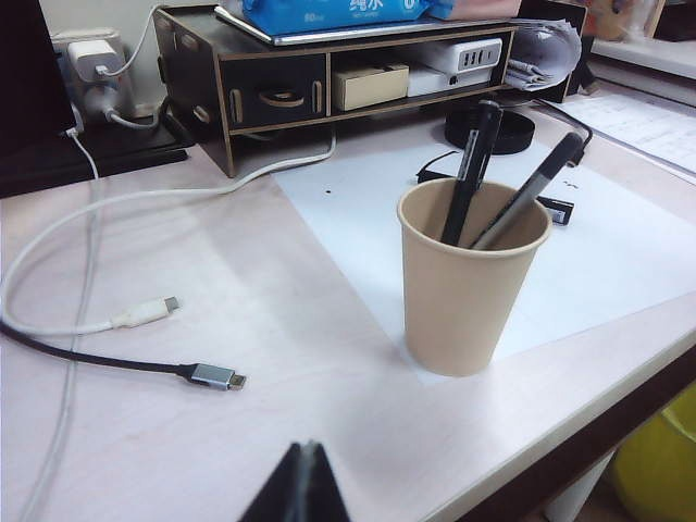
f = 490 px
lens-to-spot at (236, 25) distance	489 mm
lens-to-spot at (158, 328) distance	306 mm
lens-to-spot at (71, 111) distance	430 mm
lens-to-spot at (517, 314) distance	325 mm
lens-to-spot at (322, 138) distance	555 mm
